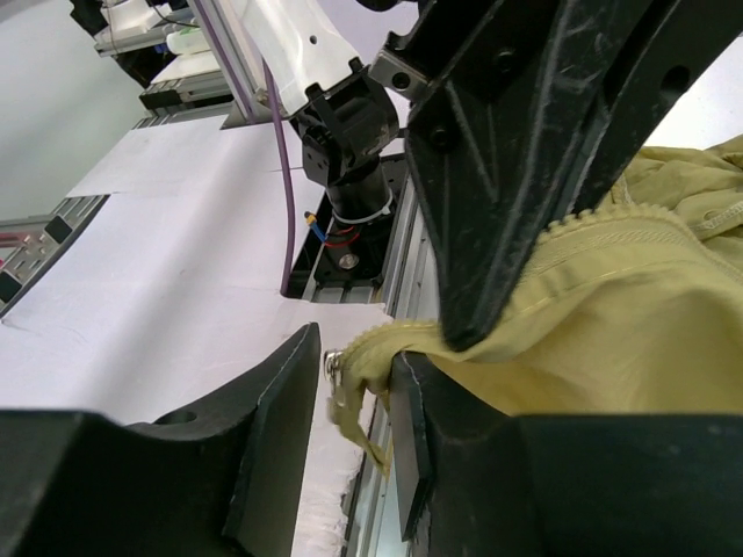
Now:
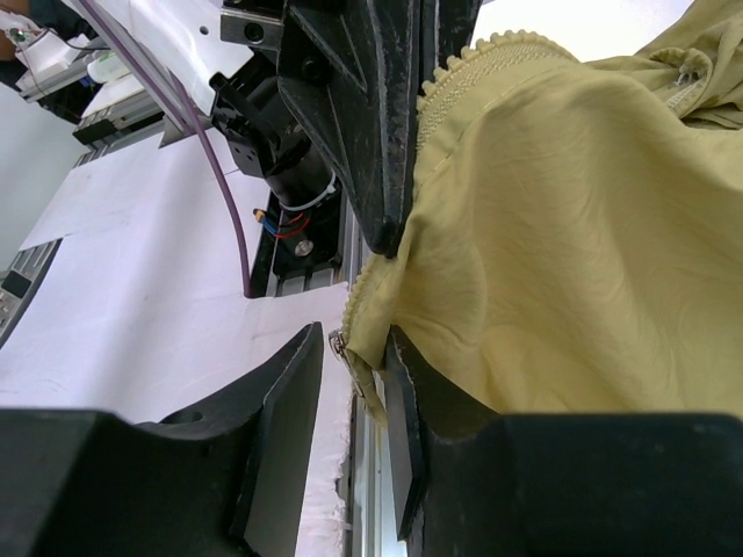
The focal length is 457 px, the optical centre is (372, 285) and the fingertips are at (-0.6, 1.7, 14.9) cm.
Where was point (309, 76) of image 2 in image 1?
[435, 141]
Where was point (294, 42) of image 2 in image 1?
[435, 108]
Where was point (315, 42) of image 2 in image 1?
[460, 127]
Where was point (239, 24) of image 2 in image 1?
[391, 70]
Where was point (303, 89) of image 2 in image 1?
[424, 151]
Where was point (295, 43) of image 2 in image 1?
[435, 109]
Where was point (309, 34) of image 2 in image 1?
[457, 116]
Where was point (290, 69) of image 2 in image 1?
[420, 126]
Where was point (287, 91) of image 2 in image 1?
[411, 148]
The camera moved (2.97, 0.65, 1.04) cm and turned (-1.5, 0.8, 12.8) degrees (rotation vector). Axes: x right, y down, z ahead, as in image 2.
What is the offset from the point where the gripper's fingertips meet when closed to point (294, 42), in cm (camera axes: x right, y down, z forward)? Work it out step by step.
In image 1: (435, 108)
Lens distortion: small
With the camera's turn undone = (435, 108) rotated by (1.5, -0.8, -12.8) degrees = (387, 85)
Disparity in x = 387 − 294 = 93 px
Pixels from centre = 387 − 372 = 15 px
Depth = (focal length × move right − pixels from centre × move ahead) / disparity = (457 × 2.97 − 15 × 1.04) / 93 = (1357.29 − 15.6) / 93 = 1341.69 / 93 = 14.4 cm
Right of the camera = (x − centre x) × depth / focal length = (294 − 372) × 14.4 / 457 = -2.5 cm
Down from the camera = (y − centre y) × depth / focal length = (42 − 285) × 14.4 / 457 = -7.7 cm
Offset = (right, down, depth) − fingertips = (-2.5, -7.7, 14.4) − (-0.6, 1.7, 14.9) = (-1.9, -9.4, -0.5) cm
Is that point where the fingertips would close? no
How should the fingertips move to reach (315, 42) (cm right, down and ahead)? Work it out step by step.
In image 1: (460, 127)
Lens distortion: small
With the camera's turn undone = (460, 127) rotated by (1.5, -0.8, -12.8) degrees = (416, 99)
Disparity in x = 416 − 315 = 101 px
Pixels from centre = 416 − 372 = 44 px
Depth = (focal length × move right − pixels from centre × move ahead) / disparity = (457 × 2.97 − 44 × 1.04) / 101 = (1357.29 − 45.76) / 101 = 1311.53 / 101 = 13.0 cm
Right of the camera = (x − centre x) × depth / focal length = (315 − 372) × 13.0 / 457 = -1.6 cm
Down from the camera = (y − centre y) × depth / focal length = (42 − 285) × 13.0 / 457 = -6.9 cm
Offset = (right, down, depth) − fingertips = (-1.6, -6.9, 13.0) − (-0.6, 1.7, 14.9) = (-1.0, -8.6, -1.9) cm
Is that point where the fingertips would close? no
